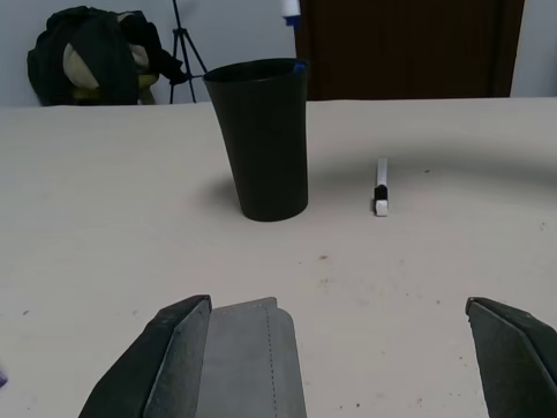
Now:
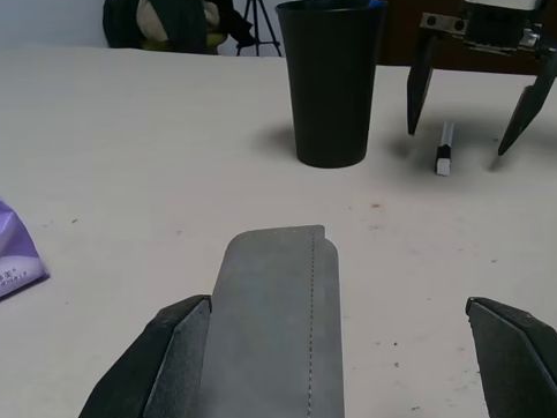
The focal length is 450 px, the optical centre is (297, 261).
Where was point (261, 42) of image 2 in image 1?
[193, 76]
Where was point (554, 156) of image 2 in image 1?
[481, 183]
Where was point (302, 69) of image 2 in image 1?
[236, 135]
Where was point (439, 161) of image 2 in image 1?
[377, 203]
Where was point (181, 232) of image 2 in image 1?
[137, 311]
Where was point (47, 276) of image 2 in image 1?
[4, 381]
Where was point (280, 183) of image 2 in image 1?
[229, 243]
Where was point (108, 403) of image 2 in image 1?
on the gripper
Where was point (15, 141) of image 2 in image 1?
out of view
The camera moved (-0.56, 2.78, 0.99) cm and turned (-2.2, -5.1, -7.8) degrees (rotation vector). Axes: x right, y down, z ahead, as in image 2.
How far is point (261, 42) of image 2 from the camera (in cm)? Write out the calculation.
In image 1: (193, 76)
Lens distortion: small
With the camera's turn undone = (193, 76) rotated by (2.2, 5.1, 7.8) degrees = (260, 48)
Shift in y = 48 - 42 = 6 px, too small to triangulate
Depth by eye ≈ 218.7 cm
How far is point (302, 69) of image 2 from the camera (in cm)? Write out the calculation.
In image 1: (236, 135)
Lens distortion: small
With the camera's turn undone = (236, 135) rotated by (2.2, 5.1, 7.8) degrees = (295, 113)
Shift in y = 113 - 69 = 44 px
Pixels from centre = 113 - 261 = -148 px
Depth = (focal length * move down - pixels from centre * move ahead) / shift = (450 * 2.78 - (-148) * 0.99) / 44 = (1251 - (-146.52)) / 44 = 1397.52 / 44 = 31.8 cm
